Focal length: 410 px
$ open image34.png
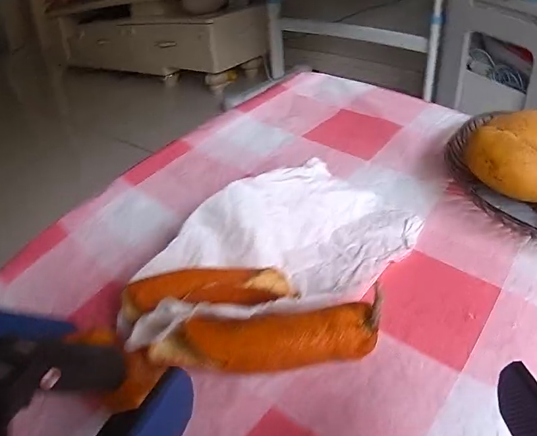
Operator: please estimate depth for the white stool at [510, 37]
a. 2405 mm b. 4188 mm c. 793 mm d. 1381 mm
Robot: c. 793 mm
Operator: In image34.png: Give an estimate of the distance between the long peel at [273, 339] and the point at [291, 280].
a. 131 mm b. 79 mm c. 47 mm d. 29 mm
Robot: c. 47 mm
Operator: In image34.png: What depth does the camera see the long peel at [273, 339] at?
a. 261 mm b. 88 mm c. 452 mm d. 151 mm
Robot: d. 151 mm
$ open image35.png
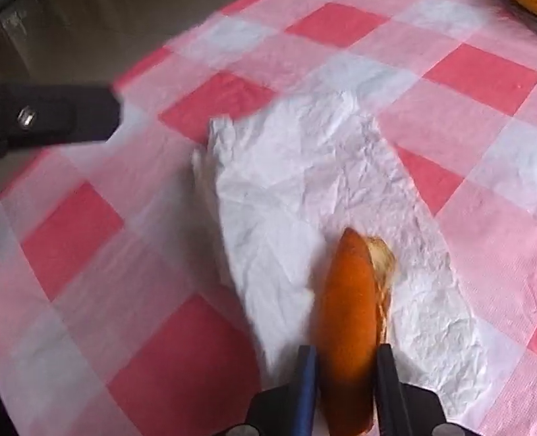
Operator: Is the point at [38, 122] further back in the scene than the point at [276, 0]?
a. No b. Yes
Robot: a. No
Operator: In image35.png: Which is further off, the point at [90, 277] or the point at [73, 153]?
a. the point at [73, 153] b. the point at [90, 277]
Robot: a. the point at [73, 153]
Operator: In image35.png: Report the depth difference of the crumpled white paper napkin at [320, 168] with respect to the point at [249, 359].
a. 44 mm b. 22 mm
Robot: a. 44 mm
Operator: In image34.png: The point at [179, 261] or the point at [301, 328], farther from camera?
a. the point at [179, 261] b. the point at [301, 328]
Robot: a. the point at [179, 261]
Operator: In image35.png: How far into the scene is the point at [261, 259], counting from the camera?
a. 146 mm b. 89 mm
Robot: a. 146 mm
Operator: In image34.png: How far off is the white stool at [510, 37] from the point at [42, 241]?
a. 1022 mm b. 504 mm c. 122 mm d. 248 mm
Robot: a. 1022 mm
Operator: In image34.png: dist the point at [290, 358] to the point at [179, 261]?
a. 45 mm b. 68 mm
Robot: b. 68 mm
